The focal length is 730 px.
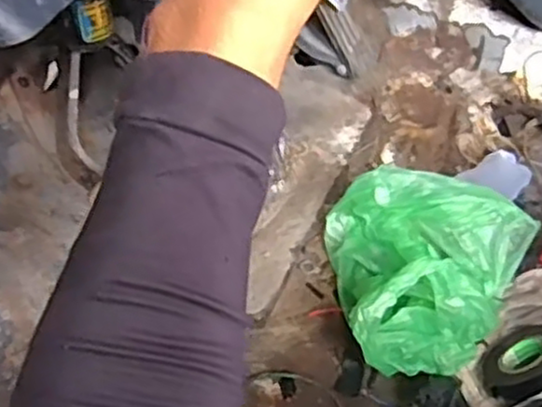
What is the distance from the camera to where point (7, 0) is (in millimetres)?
252

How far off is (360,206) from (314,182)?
9.6 cm

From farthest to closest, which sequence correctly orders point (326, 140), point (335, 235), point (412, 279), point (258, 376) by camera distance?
point (326, 140) → point (335, 235) → point (258, 376) → point (412, 279)

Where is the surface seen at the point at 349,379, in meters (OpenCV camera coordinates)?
(0.059, 0.133, 0.552)

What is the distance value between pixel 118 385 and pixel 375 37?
66.9 cm

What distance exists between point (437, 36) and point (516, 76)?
0.317ft

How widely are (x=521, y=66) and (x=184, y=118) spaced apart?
62.7 cm

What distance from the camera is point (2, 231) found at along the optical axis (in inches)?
20.92

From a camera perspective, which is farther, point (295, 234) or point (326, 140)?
point (326, 140)

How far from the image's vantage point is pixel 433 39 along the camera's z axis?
0.809 meters

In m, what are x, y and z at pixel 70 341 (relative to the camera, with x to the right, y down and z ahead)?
(-0.063, 0.043, 0.230)

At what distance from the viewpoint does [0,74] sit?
1.978 feet

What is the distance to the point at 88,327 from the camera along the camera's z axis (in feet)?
0.755

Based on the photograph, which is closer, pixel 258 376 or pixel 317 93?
pixel 258 376

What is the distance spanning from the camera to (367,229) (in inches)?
23.57

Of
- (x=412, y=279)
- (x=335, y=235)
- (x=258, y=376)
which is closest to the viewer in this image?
(x=412, y=279)

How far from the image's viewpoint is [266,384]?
549 mm

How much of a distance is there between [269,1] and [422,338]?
1.123 feet

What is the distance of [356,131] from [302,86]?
0.089 meters

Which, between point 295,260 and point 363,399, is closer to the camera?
point 363,399

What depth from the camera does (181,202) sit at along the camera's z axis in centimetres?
23.2

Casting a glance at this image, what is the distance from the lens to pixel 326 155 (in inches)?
27.38

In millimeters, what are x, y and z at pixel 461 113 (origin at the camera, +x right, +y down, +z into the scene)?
(198, -94, 759)
